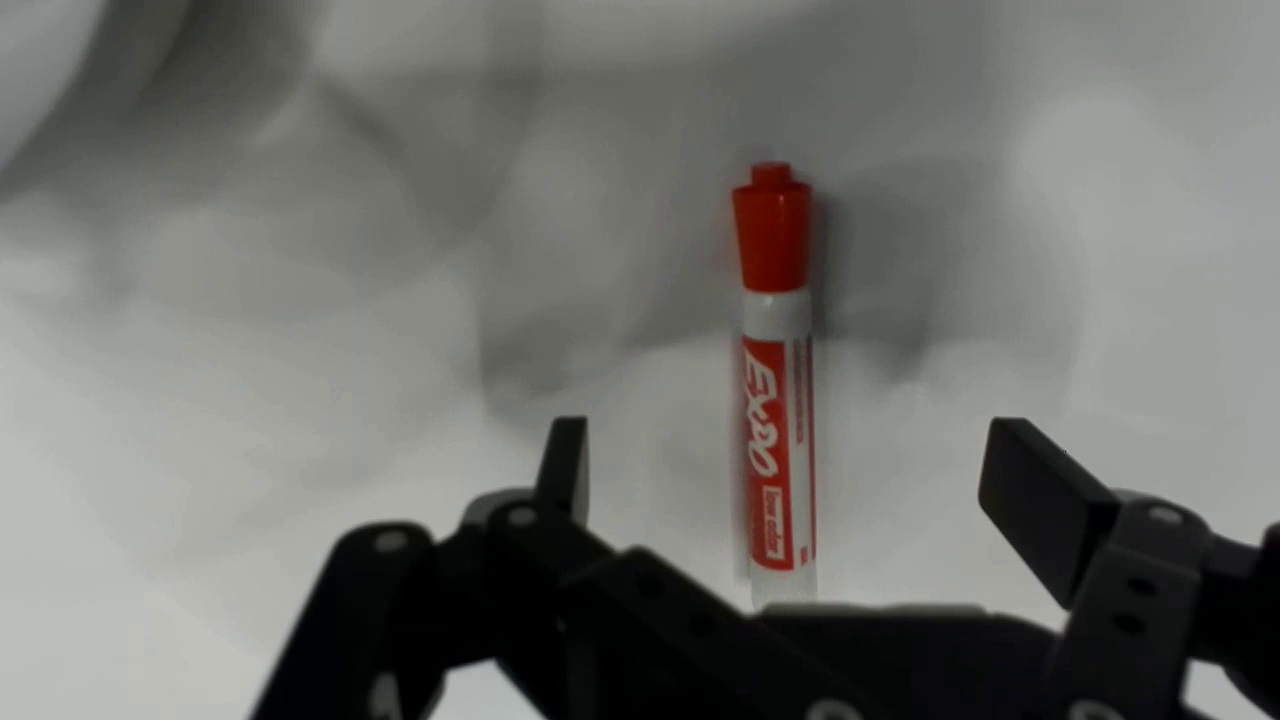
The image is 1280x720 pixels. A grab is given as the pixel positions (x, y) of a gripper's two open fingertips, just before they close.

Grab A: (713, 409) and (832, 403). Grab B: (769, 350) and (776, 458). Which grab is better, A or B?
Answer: A

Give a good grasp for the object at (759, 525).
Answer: [[699, 409], [847, 395]]

